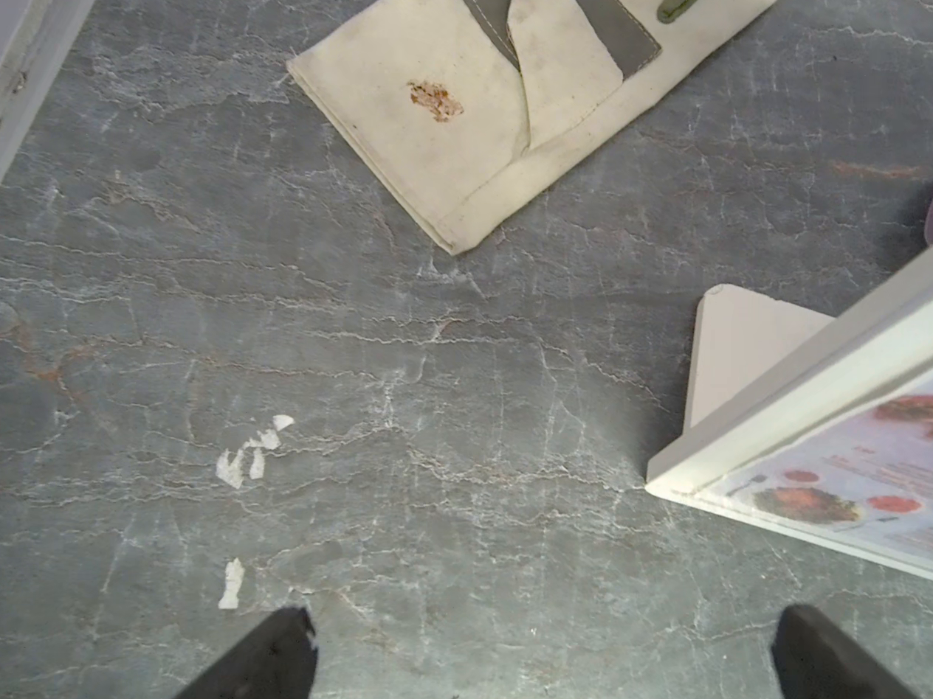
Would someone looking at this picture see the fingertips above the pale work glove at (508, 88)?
No.
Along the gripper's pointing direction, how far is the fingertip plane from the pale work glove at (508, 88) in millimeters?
234 mm.
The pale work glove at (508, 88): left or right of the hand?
Left.
